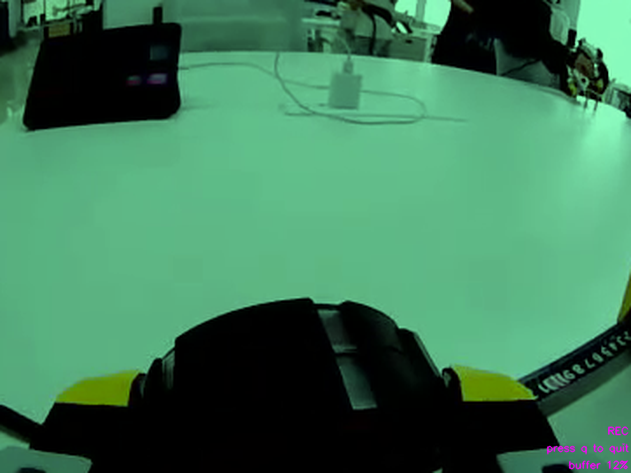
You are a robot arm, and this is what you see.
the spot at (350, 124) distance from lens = 48 centimetres.
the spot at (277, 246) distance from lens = 25 centimetres.
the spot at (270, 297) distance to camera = 21 centimetres.
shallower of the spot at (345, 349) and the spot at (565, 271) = The spot at (345, 349).
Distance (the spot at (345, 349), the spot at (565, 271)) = 26 centimetres.
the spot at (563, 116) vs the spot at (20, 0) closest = The spot at (563, 116).
